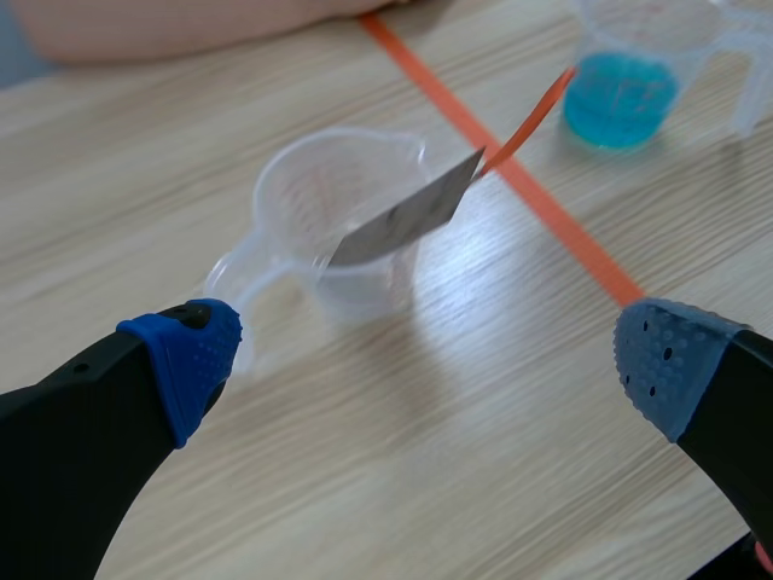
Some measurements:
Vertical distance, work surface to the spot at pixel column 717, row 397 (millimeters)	192
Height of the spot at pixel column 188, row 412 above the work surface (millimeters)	184
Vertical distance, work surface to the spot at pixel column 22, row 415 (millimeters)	219
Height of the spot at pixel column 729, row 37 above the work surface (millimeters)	80
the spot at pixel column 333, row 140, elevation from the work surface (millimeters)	86
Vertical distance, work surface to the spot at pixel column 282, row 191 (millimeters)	70
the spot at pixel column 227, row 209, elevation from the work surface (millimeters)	0
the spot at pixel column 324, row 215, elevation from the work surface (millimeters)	32
